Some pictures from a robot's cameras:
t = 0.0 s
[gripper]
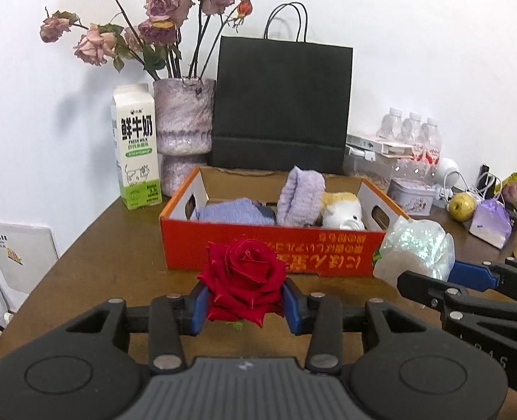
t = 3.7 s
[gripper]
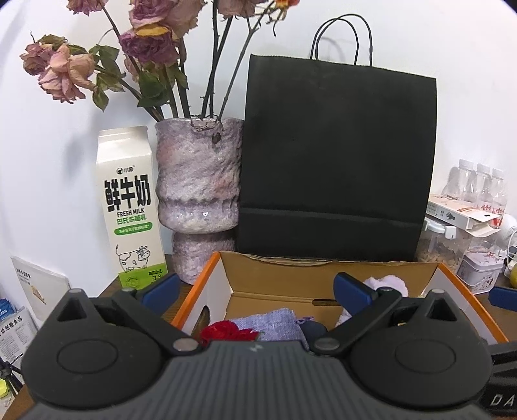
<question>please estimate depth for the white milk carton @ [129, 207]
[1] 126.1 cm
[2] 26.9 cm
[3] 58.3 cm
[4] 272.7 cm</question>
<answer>2</answer>
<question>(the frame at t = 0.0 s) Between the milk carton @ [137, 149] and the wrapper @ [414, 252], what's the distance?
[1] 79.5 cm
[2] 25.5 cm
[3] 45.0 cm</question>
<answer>3</answer>
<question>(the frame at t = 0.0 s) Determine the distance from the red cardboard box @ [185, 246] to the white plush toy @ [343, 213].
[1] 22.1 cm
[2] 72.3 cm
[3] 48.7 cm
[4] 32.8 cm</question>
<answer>1</answer>
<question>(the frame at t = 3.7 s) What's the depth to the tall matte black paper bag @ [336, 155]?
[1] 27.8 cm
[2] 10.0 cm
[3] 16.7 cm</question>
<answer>1</answer>
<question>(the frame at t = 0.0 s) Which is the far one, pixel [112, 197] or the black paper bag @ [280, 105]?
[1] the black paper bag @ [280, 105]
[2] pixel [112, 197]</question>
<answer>2</answer>
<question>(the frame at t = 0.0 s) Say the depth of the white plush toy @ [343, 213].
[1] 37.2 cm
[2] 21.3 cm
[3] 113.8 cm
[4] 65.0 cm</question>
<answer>1</answer>
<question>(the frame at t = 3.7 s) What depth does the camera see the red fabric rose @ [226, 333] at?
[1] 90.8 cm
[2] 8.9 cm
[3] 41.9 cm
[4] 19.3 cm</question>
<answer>4</answer>
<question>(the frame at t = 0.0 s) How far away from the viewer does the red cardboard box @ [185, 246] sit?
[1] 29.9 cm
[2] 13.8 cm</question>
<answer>1</answer>
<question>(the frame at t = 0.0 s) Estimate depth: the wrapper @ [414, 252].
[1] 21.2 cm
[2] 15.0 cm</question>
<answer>2</answer>
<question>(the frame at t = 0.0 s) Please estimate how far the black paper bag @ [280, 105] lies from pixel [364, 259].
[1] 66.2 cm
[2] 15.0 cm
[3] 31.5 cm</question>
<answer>3</answer>
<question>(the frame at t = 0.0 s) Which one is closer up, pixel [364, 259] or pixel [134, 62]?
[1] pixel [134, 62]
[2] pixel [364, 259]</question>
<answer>2</answer>
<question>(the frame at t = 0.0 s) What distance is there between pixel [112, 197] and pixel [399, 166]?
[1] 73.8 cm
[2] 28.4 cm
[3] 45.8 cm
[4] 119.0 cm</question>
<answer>1</answer>
